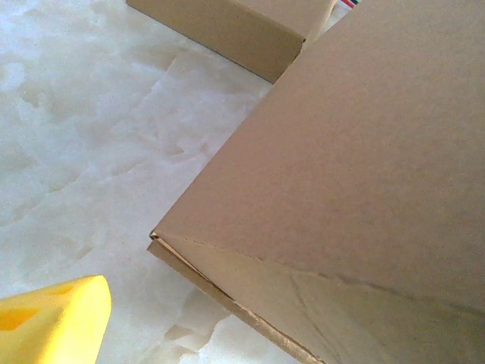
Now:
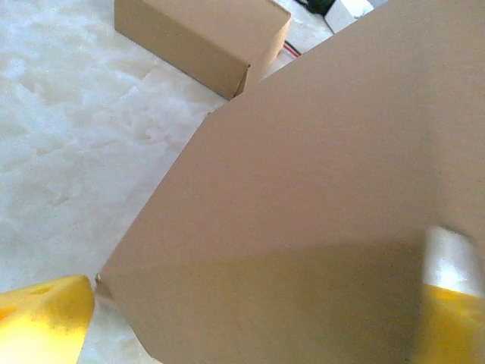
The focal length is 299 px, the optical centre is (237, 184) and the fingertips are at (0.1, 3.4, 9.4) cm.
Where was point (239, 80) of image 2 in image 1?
[290, 59]
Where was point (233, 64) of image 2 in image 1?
[282, 39]
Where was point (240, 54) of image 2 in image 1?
[291, 25]
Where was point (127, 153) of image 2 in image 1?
[157, 176]
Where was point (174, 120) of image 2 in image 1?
[211, 122]
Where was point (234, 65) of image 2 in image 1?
[284, 41]
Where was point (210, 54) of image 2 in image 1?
[251, 29]
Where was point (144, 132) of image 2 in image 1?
[175, 144]
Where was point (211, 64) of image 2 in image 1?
[253, 40]
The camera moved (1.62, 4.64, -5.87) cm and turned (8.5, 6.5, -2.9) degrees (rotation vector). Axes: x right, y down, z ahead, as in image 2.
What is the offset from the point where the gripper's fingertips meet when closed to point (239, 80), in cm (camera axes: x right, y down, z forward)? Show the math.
Same point in image 1: (290, 59)
Lens distortion: small
With the camera's turn undone = (290, 59) rotated by (-8.5, -6.5, 2.9) degrees = (259, 112)
Disparity in y = 112 − 80 = 32 px
Pixels from centre = 112 − 184 = -72 px
Depth = (focal length × move down − pixels from centre × move ahead) ÷ disparity = (299 × 4.64 − (-72) × (-5.87)) ÷ 32 = (1387.36 − 422.64) ÷ 32 = 964.72 ÷ 32 = 30.1 cm
Right of the camera = (x − centre x) × depth ÷ focal length = (239 − 237) × 30.1 ÷ 299 = 0.2 cm
Down from the camera = (y − centre y) × depth ÷ focal length = (80 − 184) × 30.1 ÷ 299 = -10.5 cm
Offset = (right, down, depth) − fingertips = (0.2, -10.5, 30.1) − (0.1, 3.4, 9.4) = (0.1, -13.9, 20.7) cm
Between the fingers? no
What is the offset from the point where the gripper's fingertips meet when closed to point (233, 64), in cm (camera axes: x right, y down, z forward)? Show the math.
Same point in image 1: (282, 39)
Lens distortion: small
With the camera's turn undone = (282, 39) rotated by (-8.5, -6.5, 2.9) degrees = (252, 93)
Disparity in y = 93 − 64 = 29 px
Pixels from centre = 93 − 184 = -91 px
Depth = (focal length × move down − pixels from centre × move ahead) ÷ disparity = (299 × 4.64 − (-91) × (-5.87)) ÷ 29 = (1387.36 − 534.17) ÷ 29 = 853.19 ÷ 29 = 29.4 cm
Right of the camera = (x − centre x) × depth ÷ focal length = (233 − 237) × 29.4 ÷ 299 = -0.4 cm
Down from the camera = (y − centre y) × depth ÷ focal length = (64 − 184) × 29.4 ÷ 299 = -11.8 cm
Offset = (right, down, depth) − fingertips = (-0.4, -11.8, 29.4) − (0.1, 3.4, 9.4) = (-0.5, -15.2, 20.0) cm
Between the fingers? no
